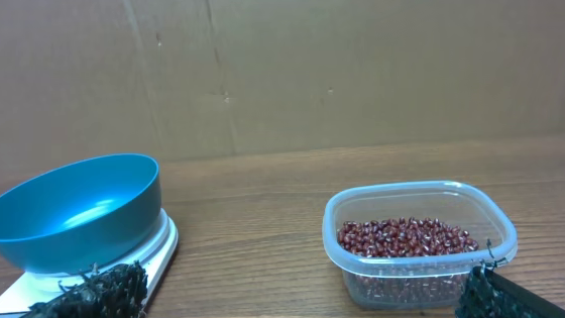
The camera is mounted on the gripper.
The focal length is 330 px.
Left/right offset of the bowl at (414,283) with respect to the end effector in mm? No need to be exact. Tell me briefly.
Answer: From here, 85 millimeters right.
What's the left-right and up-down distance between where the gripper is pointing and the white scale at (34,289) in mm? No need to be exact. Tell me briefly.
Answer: Jog 277 millimeters left and 182 millimeters down.
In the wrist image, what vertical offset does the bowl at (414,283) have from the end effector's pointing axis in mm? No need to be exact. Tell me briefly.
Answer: 127 millimeters down in the wrist view.
